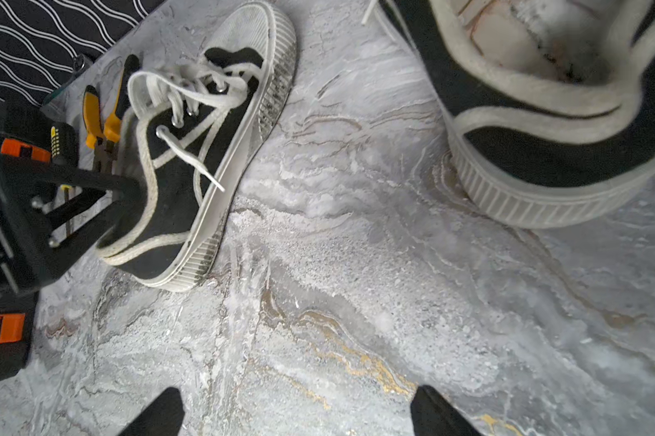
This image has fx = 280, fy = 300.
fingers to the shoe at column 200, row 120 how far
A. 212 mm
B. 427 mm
A
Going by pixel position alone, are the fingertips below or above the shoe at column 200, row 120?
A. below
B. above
A
